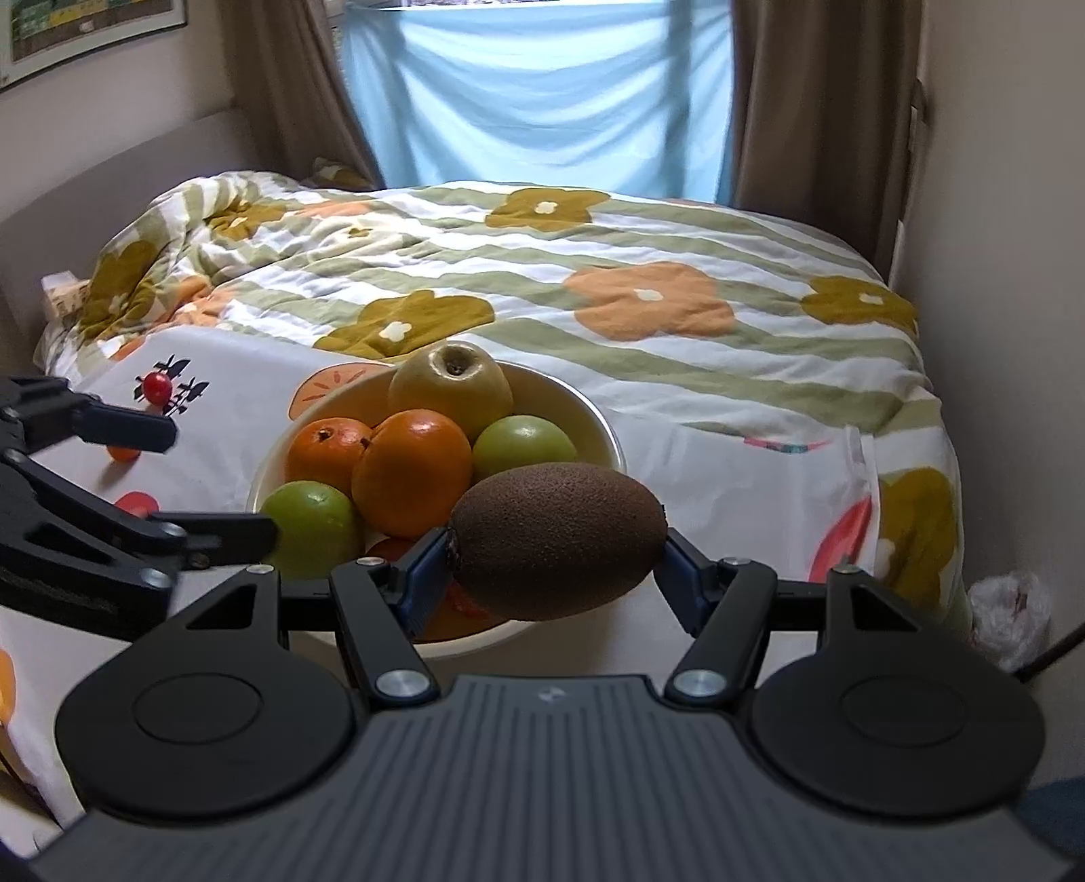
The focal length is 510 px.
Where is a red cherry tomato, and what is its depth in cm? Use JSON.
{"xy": [156, 387], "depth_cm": 34.9}
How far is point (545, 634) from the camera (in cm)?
21.6
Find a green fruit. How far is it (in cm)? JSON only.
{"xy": [314, 520], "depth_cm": 19.8}
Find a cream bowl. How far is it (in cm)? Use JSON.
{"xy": [597, 420], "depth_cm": 27.3}
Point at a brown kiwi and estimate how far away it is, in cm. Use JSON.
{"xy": [557, 541], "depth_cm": 11.9}
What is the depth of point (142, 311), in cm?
86.3
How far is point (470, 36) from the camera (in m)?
1.246
